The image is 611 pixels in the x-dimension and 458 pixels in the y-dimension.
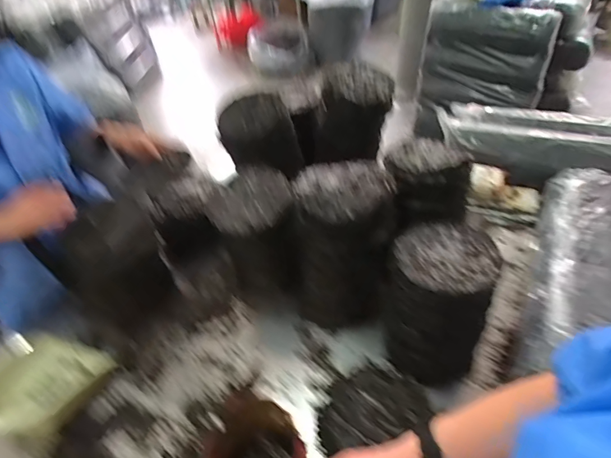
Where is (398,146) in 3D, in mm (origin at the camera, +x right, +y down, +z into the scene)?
(228, -204, 970)

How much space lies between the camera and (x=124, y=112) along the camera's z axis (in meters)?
1.83

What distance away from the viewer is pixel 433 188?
86.7 centimetres

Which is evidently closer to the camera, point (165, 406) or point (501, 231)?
point (165, 406)

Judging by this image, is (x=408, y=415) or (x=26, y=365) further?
(x=26, y=365)

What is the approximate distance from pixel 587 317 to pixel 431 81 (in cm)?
203.5

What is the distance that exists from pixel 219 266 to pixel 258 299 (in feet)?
0.53

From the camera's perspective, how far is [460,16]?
2.21 meters

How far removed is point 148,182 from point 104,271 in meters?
0.27

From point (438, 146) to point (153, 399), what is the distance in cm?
86.0

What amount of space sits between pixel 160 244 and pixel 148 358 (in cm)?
35.7

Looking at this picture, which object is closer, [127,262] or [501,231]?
[127,262]

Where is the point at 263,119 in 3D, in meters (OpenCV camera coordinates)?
(-0.112, -0.299, 1.093)

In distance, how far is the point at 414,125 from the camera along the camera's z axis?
8.980 ft

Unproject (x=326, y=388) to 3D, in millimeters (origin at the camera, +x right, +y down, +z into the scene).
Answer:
(48, 350, 878)

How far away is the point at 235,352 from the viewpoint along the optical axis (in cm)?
96.6

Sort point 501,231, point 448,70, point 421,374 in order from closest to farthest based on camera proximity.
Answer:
point 421,374, point 501,231, point 448,70

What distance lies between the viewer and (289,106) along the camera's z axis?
1339mm

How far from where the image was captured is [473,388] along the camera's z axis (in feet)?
2.71

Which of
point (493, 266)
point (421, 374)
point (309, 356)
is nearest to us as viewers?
point (493, 266)

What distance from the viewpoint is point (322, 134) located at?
3.972ft

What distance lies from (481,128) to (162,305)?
1.13 metres

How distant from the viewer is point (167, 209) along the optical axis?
1175 millimetres
